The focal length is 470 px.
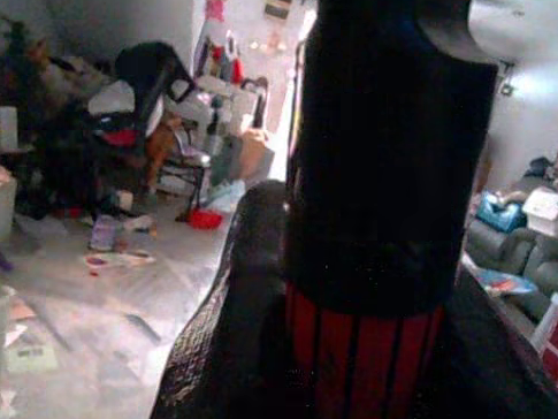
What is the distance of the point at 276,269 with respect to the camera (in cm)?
7.0

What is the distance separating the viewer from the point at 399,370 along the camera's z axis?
5.9 centimetres

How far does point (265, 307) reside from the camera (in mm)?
64

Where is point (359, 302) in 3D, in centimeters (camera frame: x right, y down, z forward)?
(1.0, 1.1, 5.6)

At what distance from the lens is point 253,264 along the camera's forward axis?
73mm

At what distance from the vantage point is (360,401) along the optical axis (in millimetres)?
60

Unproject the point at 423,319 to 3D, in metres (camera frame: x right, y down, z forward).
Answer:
(0.018, 0.013, 0.057)

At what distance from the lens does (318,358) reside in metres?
0.060

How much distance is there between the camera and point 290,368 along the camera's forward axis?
0.202 ft

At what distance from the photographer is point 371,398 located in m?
0.060

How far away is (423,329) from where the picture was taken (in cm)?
5.7
